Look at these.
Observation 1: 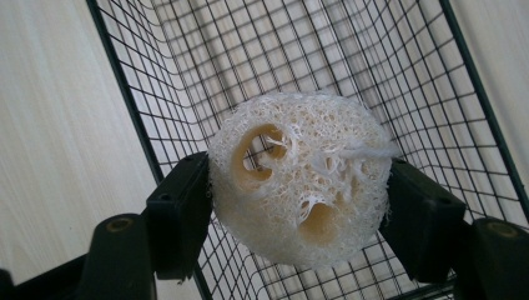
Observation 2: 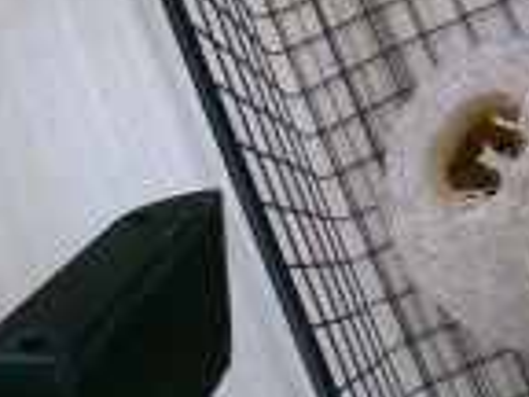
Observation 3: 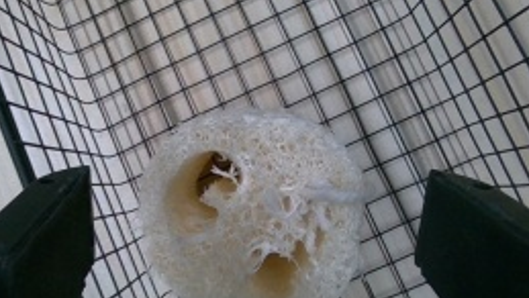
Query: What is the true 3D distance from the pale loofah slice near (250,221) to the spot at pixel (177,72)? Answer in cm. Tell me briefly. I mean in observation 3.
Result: 10.5 cm
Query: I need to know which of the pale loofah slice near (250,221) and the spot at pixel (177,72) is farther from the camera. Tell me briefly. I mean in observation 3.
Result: The farther one is the spot at pixel (177,72).
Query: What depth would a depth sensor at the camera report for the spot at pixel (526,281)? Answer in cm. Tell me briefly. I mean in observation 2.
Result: Depth: 14.4 cm.
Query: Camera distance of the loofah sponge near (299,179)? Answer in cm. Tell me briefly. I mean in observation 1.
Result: Depth: 8.3 cm.
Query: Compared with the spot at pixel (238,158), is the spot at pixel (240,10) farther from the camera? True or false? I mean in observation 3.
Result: true
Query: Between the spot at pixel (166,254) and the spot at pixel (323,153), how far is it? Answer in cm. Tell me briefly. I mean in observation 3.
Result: Best guess: 5.0 cm.
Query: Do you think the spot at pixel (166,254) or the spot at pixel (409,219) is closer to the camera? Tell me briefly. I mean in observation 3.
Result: The spot at pixel (166,254) is closer to the camera.
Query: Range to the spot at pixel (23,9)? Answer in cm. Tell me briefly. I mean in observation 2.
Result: It's roughly 26.7 cm from the lens.
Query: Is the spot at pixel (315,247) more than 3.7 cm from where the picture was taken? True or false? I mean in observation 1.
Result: true
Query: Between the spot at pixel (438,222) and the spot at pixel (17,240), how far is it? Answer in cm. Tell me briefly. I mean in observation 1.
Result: ~28.7 cm
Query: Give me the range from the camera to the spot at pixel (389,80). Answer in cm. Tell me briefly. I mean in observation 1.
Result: About 19.0 cm from the camera.
